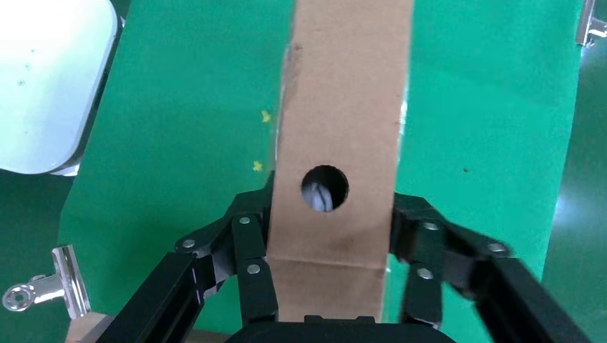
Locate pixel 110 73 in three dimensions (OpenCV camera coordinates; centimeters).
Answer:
(-22.7, -11.9, 36.1)

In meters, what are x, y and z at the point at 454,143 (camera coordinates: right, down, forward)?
(0.192, -0.041, 0.402)

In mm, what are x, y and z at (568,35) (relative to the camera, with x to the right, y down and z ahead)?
(364, -194, 429)

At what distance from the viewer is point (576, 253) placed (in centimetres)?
42.5

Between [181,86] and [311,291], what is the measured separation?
321 mm

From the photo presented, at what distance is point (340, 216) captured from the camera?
131 mm

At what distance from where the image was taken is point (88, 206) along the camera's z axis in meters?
0.353

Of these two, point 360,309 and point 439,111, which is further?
point 439,111

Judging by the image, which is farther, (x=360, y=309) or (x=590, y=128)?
(x=590, y=128)

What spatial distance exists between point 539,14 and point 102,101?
0.578 m

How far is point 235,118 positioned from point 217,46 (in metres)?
0.091

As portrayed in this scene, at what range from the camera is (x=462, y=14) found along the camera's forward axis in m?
0.414

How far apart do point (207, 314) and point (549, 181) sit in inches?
18.48

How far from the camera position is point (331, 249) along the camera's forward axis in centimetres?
13.1

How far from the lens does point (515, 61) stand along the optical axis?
0.418 meters

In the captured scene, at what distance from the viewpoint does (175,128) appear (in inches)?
14.41

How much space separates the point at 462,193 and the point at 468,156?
49 millimetres

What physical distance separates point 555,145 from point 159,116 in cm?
51.2

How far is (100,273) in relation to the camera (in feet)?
1.149

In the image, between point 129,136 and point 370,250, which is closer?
point 370,250

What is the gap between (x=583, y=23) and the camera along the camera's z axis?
430mm
